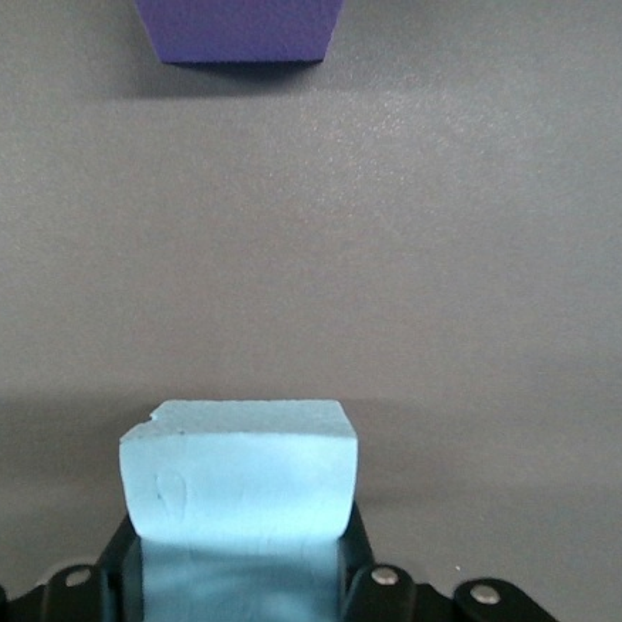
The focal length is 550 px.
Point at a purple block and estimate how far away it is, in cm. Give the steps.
Position in the image: (198, 31)
Opposite edges: (148, 31), (331, 31)
Size in the image = 331 - 148 = 183 px
Physical size: about 6.1 cm
Distance = focal length * physical size / size in the image = 550 * 6.1 / 183 = 18.3 cm
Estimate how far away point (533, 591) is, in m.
0.229
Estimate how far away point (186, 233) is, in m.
0.208
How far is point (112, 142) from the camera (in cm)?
20.3
